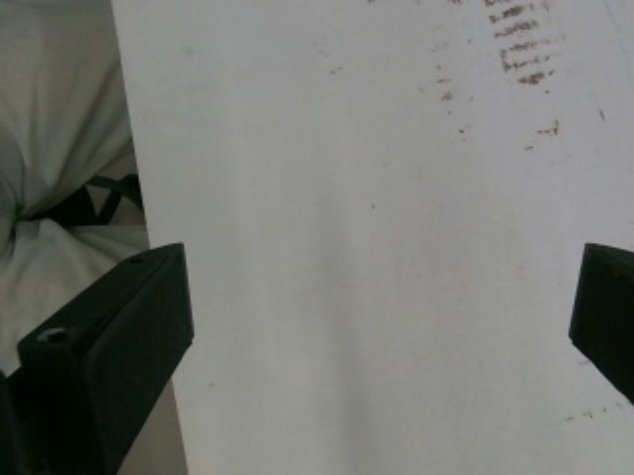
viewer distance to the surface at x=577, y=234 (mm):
242
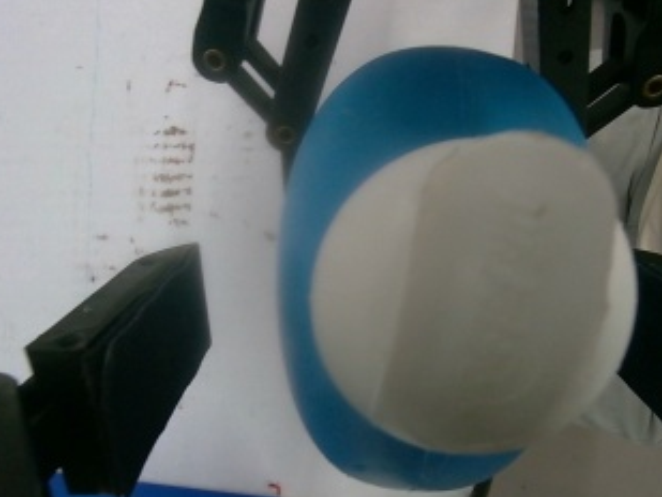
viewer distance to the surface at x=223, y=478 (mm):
352
